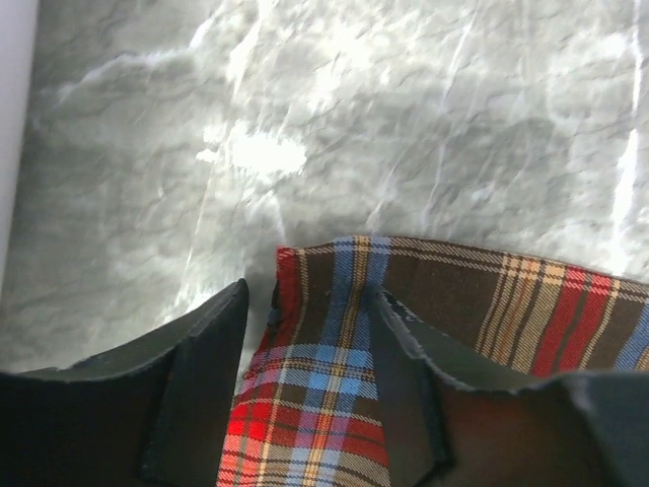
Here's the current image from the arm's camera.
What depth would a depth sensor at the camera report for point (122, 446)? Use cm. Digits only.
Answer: 6.1
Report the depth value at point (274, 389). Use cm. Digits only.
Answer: 16.1
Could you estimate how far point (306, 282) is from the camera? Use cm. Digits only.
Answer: 15.2
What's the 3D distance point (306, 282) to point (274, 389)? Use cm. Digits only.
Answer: 4.7
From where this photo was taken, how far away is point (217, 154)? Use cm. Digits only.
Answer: 14.5
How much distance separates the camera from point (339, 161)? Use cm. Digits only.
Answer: 14.4
